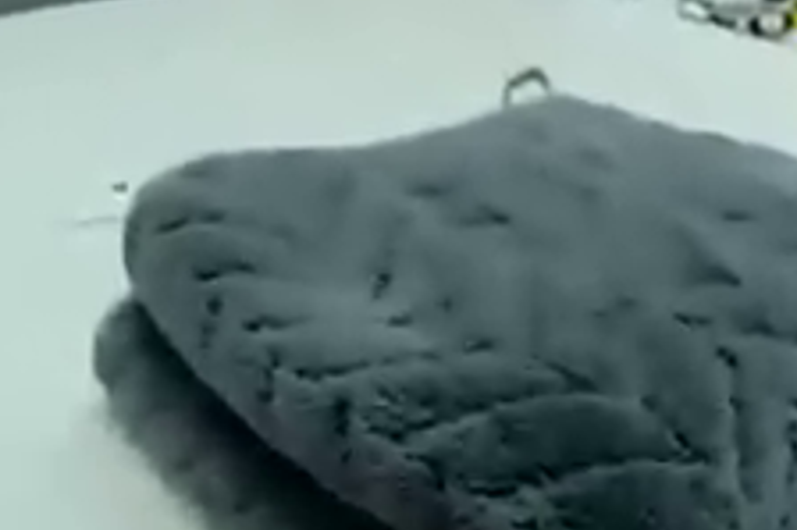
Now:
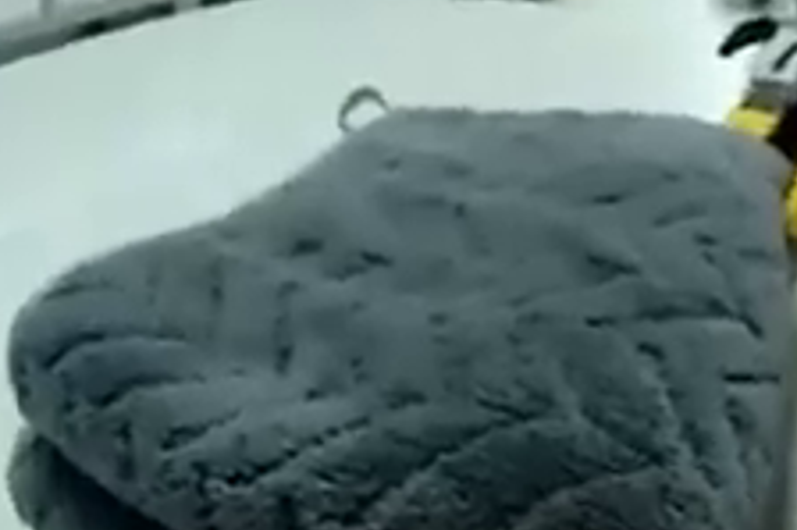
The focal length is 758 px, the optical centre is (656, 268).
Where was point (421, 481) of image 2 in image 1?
moved
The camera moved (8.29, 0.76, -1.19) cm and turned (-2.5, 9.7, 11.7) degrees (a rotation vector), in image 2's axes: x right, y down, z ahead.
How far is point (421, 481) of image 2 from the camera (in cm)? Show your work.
In image 1: it moved, so can't triangulate
Estimated depth: about 11.3 cm
